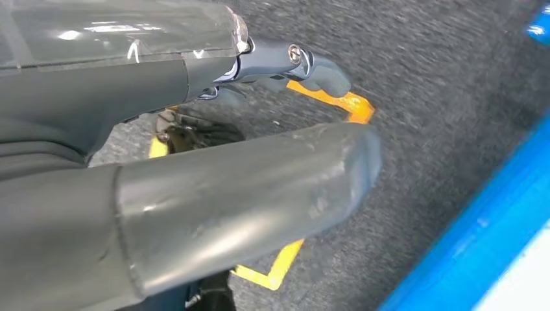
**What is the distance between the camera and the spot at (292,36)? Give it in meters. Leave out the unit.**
0.290

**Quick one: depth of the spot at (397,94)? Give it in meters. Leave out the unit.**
0.293

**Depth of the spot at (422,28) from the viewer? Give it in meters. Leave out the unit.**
0.274

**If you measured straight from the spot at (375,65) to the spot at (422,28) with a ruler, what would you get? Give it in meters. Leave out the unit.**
0.055

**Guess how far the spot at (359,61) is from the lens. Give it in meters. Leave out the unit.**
0.289

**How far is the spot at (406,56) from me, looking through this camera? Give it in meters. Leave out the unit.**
0.282

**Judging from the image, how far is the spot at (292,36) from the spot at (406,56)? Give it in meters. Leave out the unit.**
0.118

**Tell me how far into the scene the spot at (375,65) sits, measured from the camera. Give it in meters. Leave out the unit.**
0.288

